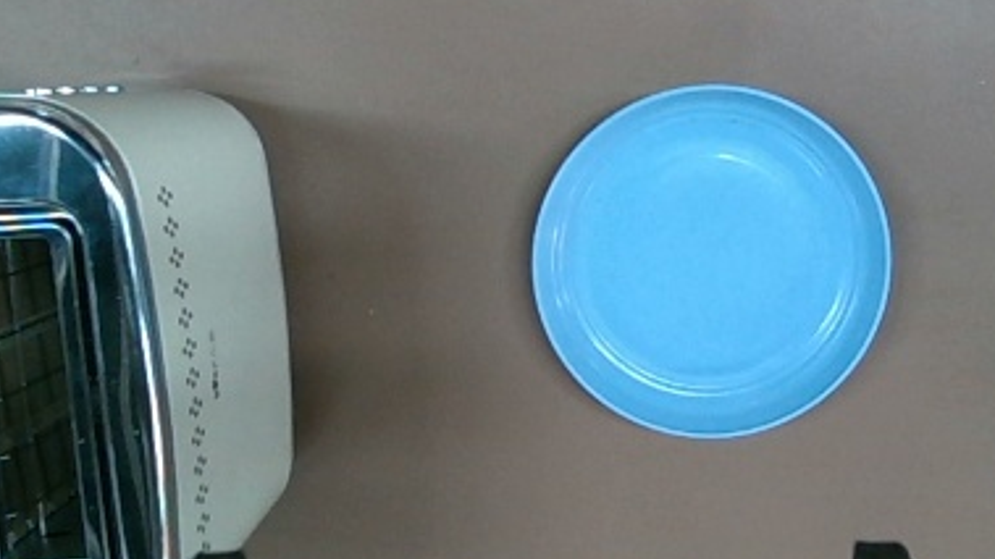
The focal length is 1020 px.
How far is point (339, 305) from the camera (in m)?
0.58
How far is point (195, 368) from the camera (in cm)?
44.0
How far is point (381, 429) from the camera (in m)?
0.59
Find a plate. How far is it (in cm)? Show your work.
Pixel: (710, 240)
Opposite edges: (534, 261), (891, 261)
Apparent span = 891 - 534 = 357 px
True span ~ 19.9 cm
Depth = focal length * true span / apparent span = 1020 * 19.9 / 357 = 56.9 cm
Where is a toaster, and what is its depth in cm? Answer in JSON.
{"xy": [85, 227], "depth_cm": 39.4}
